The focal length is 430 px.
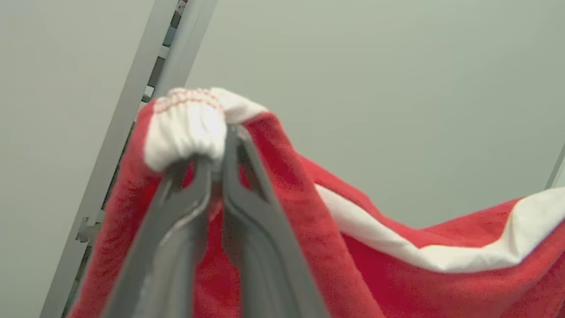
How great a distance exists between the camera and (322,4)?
0.658 meters

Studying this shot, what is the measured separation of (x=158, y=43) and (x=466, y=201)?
0.779 meters

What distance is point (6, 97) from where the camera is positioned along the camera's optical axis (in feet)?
1.484

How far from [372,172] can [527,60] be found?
0.457 meters

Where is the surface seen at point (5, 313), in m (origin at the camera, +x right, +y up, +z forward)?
(-0.371, -0.213, 0.533)

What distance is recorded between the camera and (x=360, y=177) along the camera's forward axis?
82.3cm

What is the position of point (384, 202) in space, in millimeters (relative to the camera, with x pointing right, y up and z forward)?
(192, -81, 885)

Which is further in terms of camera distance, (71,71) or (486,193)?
(486,193)

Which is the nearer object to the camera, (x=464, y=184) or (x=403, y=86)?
(x=403, y=86)

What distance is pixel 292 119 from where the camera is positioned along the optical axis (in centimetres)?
69.2

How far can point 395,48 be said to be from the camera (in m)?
0.774

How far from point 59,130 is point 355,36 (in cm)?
48.5

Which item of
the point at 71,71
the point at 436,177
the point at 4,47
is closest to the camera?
the point at 4,47

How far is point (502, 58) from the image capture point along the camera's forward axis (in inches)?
37.23

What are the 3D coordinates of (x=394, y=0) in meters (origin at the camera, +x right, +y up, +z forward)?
(0.188, 0.268, 0.735)

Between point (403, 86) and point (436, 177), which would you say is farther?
point (436, 177)

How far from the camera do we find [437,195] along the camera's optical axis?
96.9 cm

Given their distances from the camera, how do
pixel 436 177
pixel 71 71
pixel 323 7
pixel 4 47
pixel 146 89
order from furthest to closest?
pixel 436 177 > pixel 323 7 > pixel 146 89 > pixel 71 71 > pixel 4 47

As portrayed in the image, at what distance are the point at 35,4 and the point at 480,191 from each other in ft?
3.200

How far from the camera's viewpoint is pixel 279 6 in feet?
2.023

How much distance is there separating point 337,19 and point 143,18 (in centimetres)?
31.6

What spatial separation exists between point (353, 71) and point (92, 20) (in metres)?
0.434

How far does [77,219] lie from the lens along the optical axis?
554 millimetres
